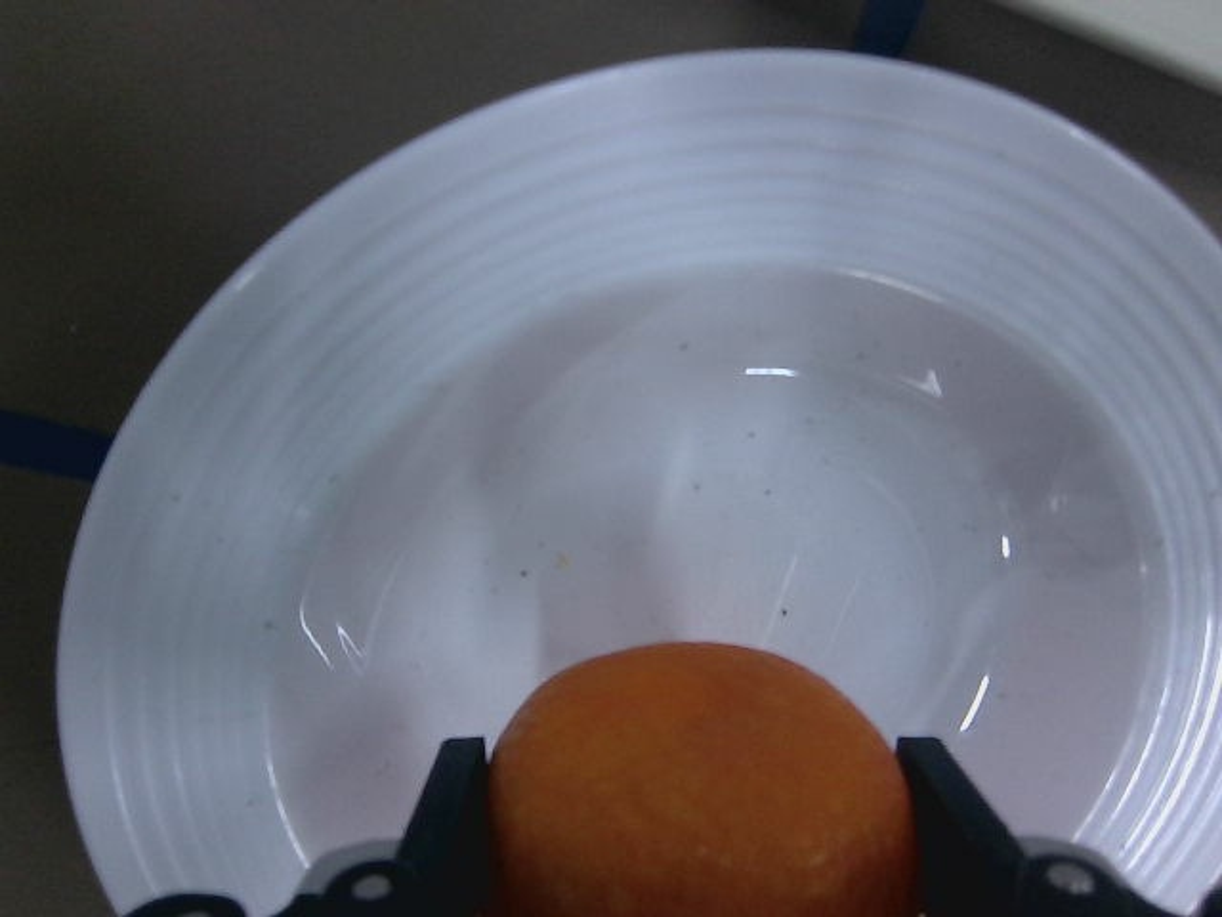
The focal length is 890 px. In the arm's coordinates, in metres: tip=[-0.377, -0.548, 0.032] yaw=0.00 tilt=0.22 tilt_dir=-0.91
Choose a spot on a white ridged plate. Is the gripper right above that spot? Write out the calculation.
White ridged plate: at (231, 575)
Spot straight below the gripper: (663, 714)
Offset right in the image ≈ -0.074 m
Offset up in the image ≈ 0.044 m
Image right, in the arm's axes = (cos(yaw), sin(yaw)) = (cos(0.00), sin(0.00)) = (1.000, 0.000)
Image up, in the arm's axes = (-sin(yaw), cos(yaw)) = (0.000, 1.000)
Move = offset right * image right + offset up * image up = -0.074 * (1.000, 0.000) + 0.044 * (0.000, 1.000) = (-0.074, 0.044) m
Goal = tip + move = (-0.377, -0.548) + (-0.074, 0.044) = (-0.451, -0.504) m
Distance to move = sqrt((-0.074)^2 + 0.044^2) = 0.086 m
Lined up (within 0.02 m)? 0.086 >= 0.02, so no
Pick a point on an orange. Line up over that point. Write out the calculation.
Orange: at (697, 784)
Spot straight below the gripper: (663, 714)
Offset right in the image ≈ -0.005 m (as if seen from straight overhead; perspective puts the point's pixel right of the landing spot)
Offset up in the image ≈ 0.023 m (as if seen from straight overhead; perspective puts the point's pixel below the landing spot)
Image right, in the arm's axes = (cos(yaw), sin(yaw)) = (cos(0.00), sin(0.00)) = (1.000, 0.000)
Image up, in the arm's axes = (-sin(yaw), cos(yaw)) = (0.000, 1.000)
Move = offset right * image right + offset up * image up = -0.005 * (1.000, 0.000) + 0.023 * (0.000, 1.000) = (-0.005, 0.023) m
Goal = tip + move = (-0.377, -0.548) + (-0.005, 0.023) = (-0.382, -0.525) m
Distance to move = sqrt((-0.005)^2 + 0.023^2) = 0.024 m
Lined up already (within 0.02 m)? 0.024 >= 0.02, so no
